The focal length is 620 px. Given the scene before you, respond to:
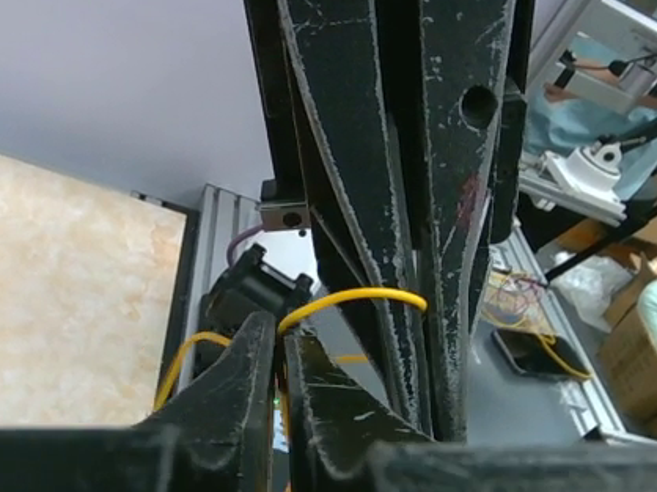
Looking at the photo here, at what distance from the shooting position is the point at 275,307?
498 mm

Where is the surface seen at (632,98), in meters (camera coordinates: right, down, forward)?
(0.430, -0.210, 0.908)

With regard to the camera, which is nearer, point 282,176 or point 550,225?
point 282,176

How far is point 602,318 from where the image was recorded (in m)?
2.87

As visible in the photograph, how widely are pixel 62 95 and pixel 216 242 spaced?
0.870 ft

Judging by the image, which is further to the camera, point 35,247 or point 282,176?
point 35,247

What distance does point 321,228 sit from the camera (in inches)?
7.21

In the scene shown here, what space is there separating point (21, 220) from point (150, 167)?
215 mm

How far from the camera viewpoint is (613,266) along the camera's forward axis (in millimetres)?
3035

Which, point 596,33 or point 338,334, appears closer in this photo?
point 338,334

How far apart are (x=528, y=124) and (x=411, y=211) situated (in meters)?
1.40

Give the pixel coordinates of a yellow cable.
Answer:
(354, 294)

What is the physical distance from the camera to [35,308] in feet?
1.81

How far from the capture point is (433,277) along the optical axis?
0.14 m

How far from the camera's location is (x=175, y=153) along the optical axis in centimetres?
79.6

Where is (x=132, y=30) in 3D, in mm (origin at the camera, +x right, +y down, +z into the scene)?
(-226, -248, 689)

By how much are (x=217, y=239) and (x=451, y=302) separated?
2.103 feet

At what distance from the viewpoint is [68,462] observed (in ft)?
0.10
